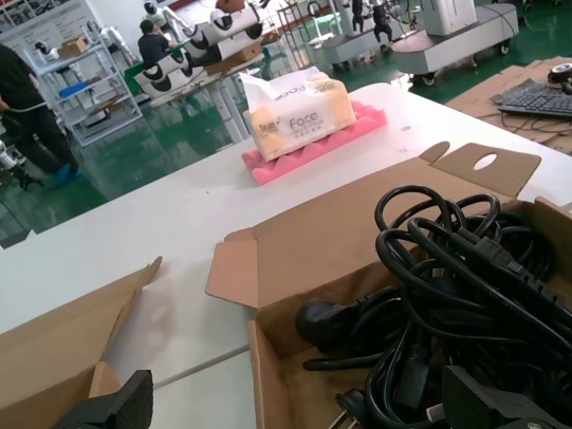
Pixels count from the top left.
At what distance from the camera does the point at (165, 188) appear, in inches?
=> about 33.4 in
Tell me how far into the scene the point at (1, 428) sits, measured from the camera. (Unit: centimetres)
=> about 37.2 cm
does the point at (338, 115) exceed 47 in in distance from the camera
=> no
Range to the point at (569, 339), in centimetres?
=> about 21.1 cm
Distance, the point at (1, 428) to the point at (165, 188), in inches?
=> about 21.1 in
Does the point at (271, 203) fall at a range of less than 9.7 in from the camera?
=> no
